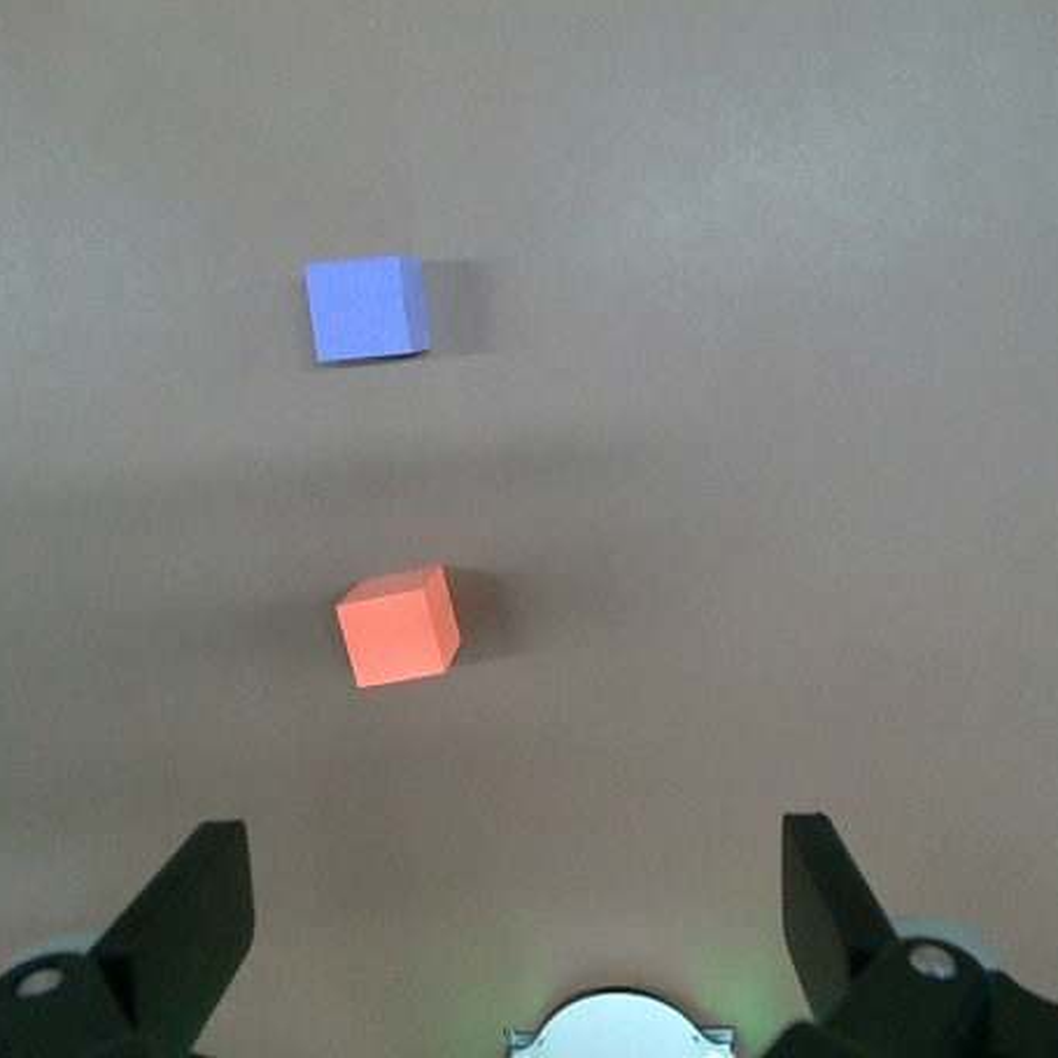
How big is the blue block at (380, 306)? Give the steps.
Physical span ~ 7.2 cm
Endpoints: (311, 314), (425, 302)
Apparent span = sqrt((425 - 311)**2 + (314 - 302)**2) = 115 px
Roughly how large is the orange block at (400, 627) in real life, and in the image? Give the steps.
Physical span ~ 7.5 cm
Endpoints: (346, 640), (453, 615)
Apparent span = sqrt((453 - 346)**2 + (640 - 615)**2) = 110 px
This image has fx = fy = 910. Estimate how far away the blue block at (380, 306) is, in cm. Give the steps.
Depth = focal length * physical span / apparent span = 910 * 7.2 / 115 = 57.0 cm
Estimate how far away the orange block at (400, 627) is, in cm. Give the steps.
Depth = focal length * physical span / apparent span = 910 * 7.5 / 110 = 62.0 cm
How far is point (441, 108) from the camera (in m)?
0.586
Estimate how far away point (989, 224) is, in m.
0.581
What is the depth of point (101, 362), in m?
0.635
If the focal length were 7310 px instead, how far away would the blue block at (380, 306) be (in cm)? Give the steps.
Depth = focal length * physical span / apparent span = 7310 * 7.2 / 115 = 457.7 cm
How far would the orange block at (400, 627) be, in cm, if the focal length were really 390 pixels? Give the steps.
Depth = focal length * physical span / apparent span = 390 * 7.5 / 110 = 26.6 cm
